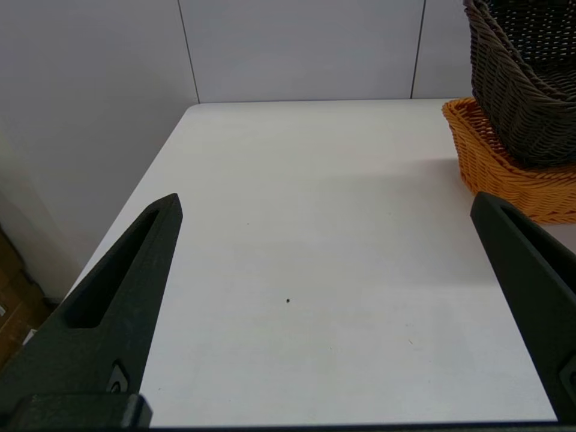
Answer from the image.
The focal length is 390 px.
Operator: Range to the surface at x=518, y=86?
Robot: 33.7 centimetres
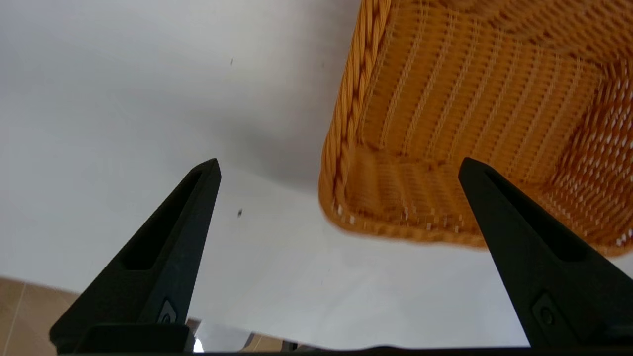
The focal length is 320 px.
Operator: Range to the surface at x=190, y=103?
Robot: 23.8 centimetres
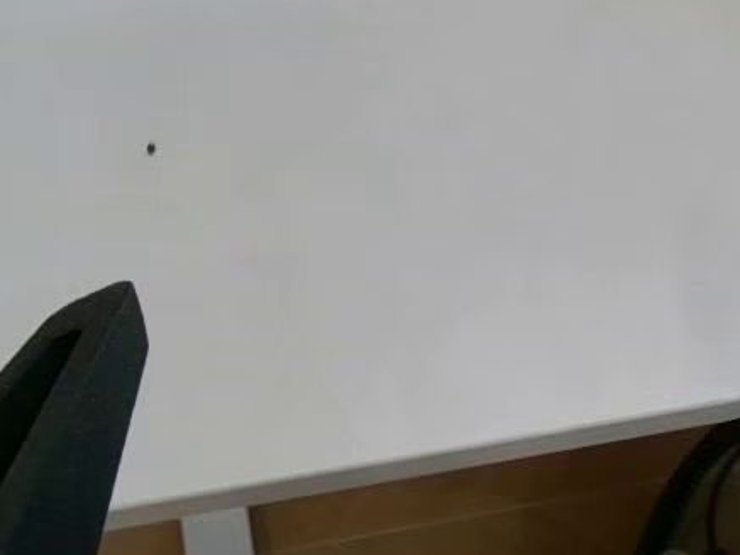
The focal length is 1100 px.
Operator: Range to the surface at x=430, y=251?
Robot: 35.5 centimetres
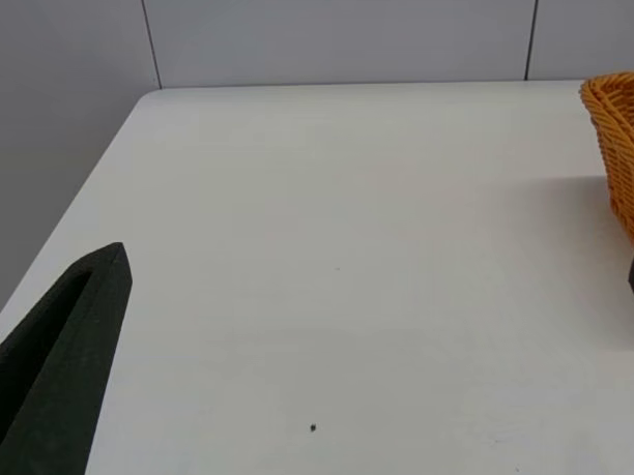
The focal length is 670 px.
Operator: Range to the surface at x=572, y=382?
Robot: 37.5 centimetres
